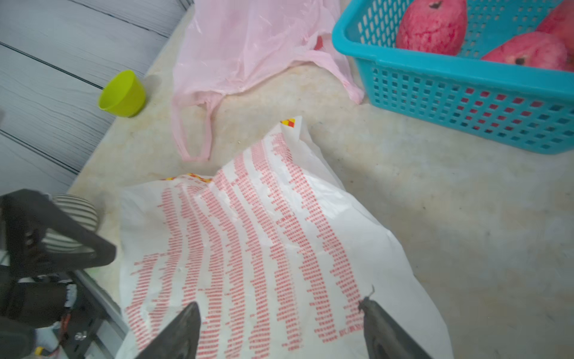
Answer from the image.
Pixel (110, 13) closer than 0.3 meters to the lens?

no

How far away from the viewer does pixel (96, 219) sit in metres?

0.386 meters

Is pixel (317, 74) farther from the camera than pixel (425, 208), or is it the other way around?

pixel (317, 74)

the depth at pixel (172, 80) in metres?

0.493 meters

